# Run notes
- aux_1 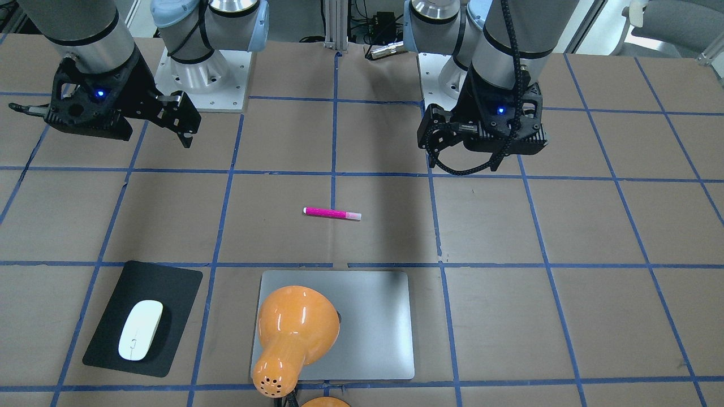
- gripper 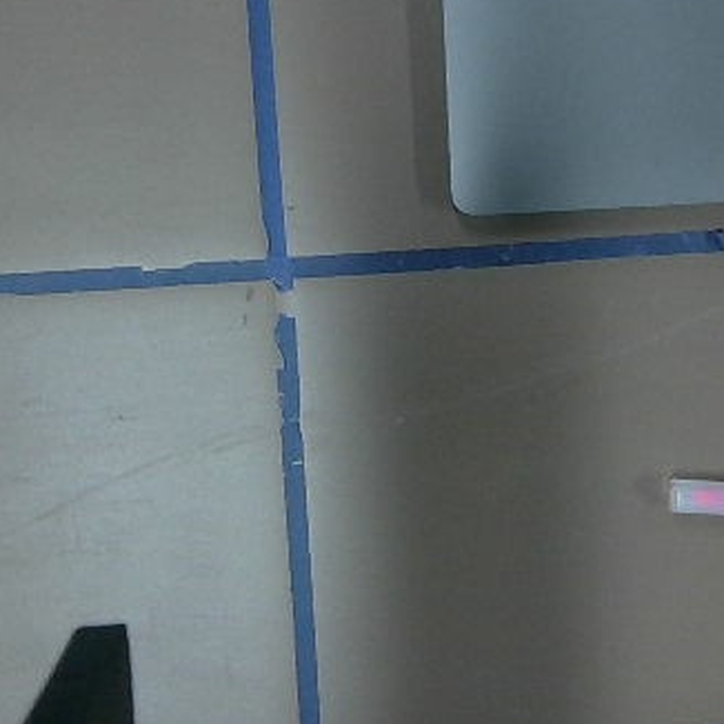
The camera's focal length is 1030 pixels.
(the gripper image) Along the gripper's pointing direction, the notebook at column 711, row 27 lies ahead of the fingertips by 30.6 centimeters.
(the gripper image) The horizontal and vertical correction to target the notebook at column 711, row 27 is 14.2 centimeters right and 13.3 centimeters up.
